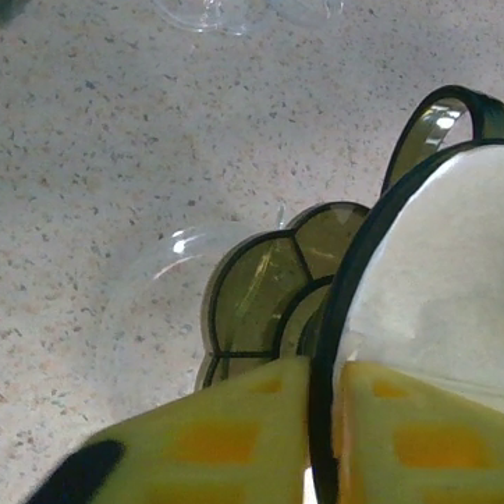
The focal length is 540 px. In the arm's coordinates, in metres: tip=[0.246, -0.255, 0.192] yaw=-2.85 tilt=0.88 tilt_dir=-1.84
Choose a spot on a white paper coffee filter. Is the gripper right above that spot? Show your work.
White paper coffee filter: pixel (486, 261)
Where the gripper would land: (326, 389)
Error right in the image ≈ 0.046 m
Error up in the image ≈ 0.025 m
Image right, in the arm's axes = (cos(yaw), sin(yaw)) = (cos(-2.85), sin(-2.85)) = (-0.958, -0.287)
Image up, in the arm's axes = (-sin(yaw), cos(yaw)) = (0.287, -0.958)
Move = error right * image right + error up * image up = 0.046 * (-0.958, -0.287) + 0.025 * (0.287, -0.958) = (-0.037, -0.037) m
Goal = tip + move = (0.246, -0.255) + (-0.037, -0.037) = (0.209, -0.292) m
Length of the move = sqrt((-0.037)^2 + (-0.037)^2) = 0.052 m
Lined up (within 0.02 m)? 0.052 >= 0.02, so no
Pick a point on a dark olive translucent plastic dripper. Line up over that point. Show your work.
Dark olive translucent plastic dripper: pixel (270, 288)
Where the gripper would land: (326, 389)
Error right in the image ≈ 0.022 m (as if seen from straight overhead; perspective puts the point's pixel left of the landing spot)
Error up in the image ≈ 0.021 m
Image right, in the arm's axes = (cos(yaw), sin(yaw)) = (cos(-2.85), sin(-2.85)) = (-0.958, -0.287)
Image up, in the arm's axes = (-sin(yaw), cos(yaw)) = (0.287, -0.958)
Move = error right * image right + error up * image up = 0.022 * (-0.958, -0.287) + 0.021 * (0.287, -0.958) = (-0.015, -0.026) m
Goal = tip + move = (0.246, -0.255) + (-0.015, -0.026) = (0.231, -0.281) m
Length of the move = sqrt((-0.015)^2 + (-0.026)^2) = 0.030 m
Already lined up (within 0.02 m)? 0.030 >= 0.02, so no
